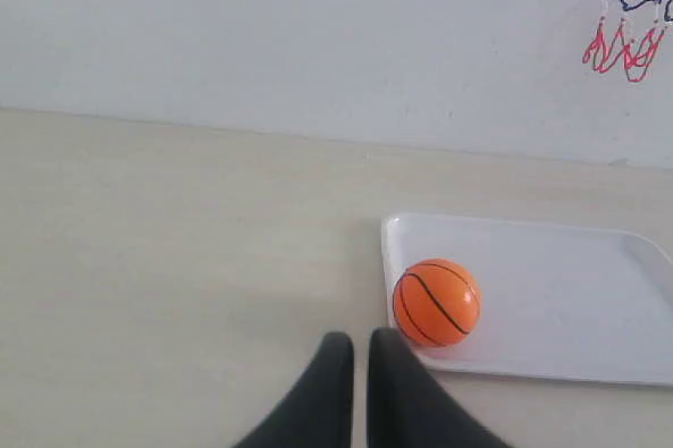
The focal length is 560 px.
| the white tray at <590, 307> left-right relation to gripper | right |
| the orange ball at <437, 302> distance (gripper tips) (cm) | 24.0 |
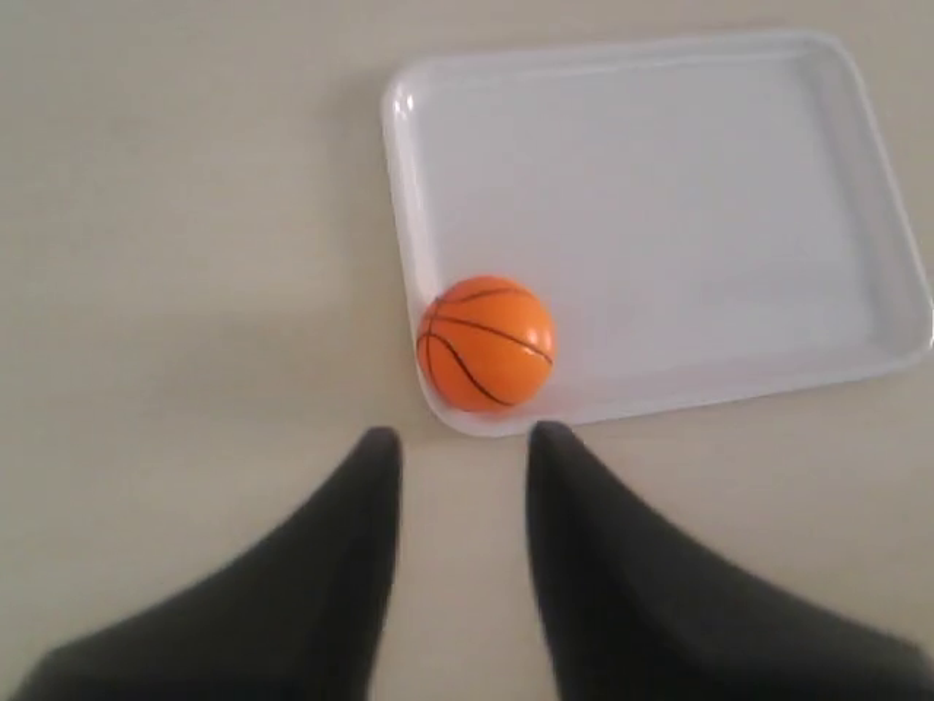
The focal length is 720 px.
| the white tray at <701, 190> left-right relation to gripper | right |
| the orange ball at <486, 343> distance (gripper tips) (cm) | 16.3 |
